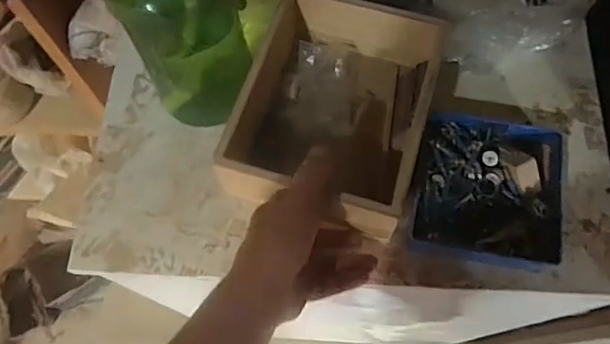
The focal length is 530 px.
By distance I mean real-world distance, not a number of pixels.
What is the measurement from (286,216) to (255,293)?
6.2cm

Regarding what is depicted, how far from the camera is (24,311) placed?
139.6 centimetres

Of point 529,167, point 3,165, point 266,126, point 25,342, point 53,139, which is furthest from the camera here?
point 25,342

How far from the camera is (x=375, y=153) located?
551mm

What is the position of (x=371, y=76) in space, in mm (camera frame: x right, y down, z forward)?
(73, -103, 564)

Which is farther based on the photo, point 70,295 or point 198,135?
point 70,295

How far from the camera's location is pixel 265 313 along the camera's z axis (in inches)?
14.86

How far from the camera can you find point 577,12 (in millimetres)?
509

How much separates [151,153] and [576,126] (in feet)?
1.484

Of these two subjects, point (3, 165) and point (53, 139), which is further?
point (3, 165)

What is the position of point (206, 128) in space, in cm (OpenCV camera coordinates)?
(-10.4, -4.8, 57.3)

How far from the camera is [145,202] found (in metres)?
0.551

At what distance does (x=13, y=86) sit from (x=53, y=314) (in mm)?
820

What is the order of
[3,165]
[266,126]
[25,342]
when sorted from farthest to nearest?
[25,342], [3,165], [266,126]

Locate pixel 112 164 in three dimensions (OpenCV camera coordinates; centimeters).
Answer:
(-20.1, -0.8, 56.4)

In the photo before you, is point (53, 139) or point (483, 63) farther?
point (53, 139)

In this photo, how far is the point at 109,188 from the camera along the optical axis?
0.555m

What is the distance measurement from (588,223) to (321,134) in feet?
0.921

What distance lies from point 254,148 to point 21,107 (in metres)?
0.472

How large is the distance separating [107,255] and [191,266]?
8.5 centimetres

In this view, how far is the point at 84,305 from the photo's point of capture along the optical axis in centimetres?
141.9

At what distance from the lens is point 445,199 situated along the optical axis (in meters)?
0.505

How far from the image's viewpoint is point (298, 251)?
0.401 m
